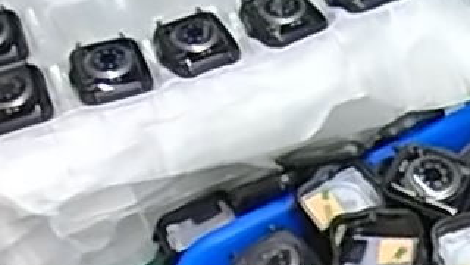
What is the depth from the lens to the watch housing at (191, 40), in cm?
45.3
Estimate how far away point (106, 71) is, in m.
0.436
